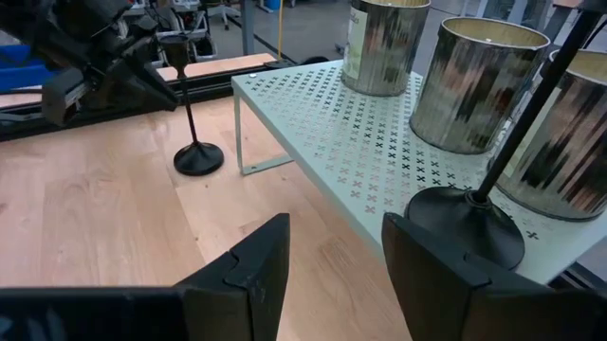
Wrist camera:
Query: With respect to the gripper, is the can near (386, 20) located on the left or on the right?
Result: right
Query: Is the black candle stick holder near (199, 157) positioned to the left or right of the gripper in this frame?
Result: left
Query: What's the forward offset of the black candle stick holder near (199, 157) from the fingertips along the tool axis in cm?
Result: 30.9
Query: The can near (386, 20) is how far from the camera in cm?
Result: 28.2
Query: Need the vertical delta between the gripper's pointing axis and the can near (386, 20) in end-effector coordinates. I need it in cm. Positive means down.
Result: -8.9
